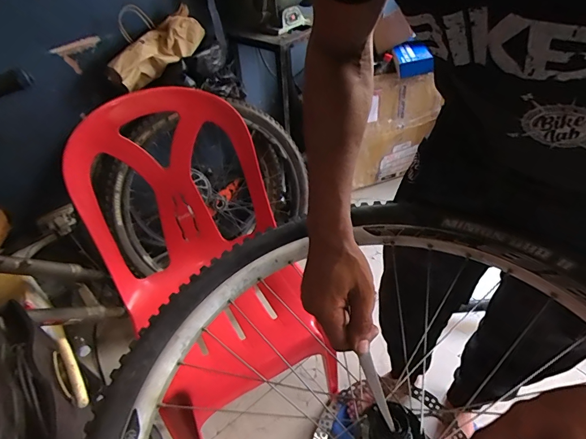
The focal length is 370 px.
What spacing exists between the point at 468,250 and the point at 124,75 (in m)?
0.974

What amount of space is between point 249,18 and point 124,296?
89.0 cm

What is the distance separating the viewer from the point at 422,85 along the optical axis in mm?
1475

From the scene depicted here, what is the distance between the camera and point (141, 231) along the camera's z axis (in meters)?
1.330

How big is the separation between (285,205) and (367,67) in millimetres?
1057

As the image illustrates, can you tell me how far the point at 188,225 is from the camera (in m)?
0.919

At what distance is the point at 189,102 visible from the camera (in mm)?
825

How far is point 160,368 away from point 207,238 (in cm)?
48.3

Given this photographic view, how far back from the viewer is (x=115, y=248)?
81.9 cm

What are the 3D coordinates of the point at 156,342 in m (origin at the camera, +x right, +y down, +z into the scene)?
(-0.181, 0.164, 0.493)

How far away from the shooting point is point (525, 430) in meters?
0.263

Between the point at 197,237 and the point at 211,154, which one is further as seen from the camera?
the point at 211,154

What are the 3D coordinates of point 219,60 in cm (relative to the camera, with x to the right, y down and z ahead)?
(-22.7, -48.7, 113.8)

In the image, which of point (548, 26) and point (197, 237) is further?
point (197, 237)

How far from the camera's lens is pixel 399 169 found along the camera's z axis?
1.720 m

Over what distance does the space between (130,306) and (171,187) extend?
0.277 metres

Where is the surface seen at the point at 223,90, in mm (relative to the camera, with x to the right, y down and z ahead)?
(-224, -416, 1193)

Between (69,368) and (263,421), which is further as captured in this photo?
(263,421)

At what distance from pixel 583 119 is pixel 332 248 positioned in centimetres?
23.3

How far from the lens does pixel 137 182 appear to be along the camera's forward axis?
1.153 meters

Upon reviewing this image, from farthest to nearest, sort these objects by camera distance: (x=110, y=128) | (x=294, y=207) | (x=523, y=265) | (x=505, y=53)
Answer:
(x=294, y=207) > (x=110, y=128) > (x=523, y=265) > (x=505, y=53)

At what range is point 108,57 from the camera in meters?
1.118

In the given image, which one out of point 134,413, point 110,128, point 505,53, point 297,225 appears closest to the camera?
point 505,53
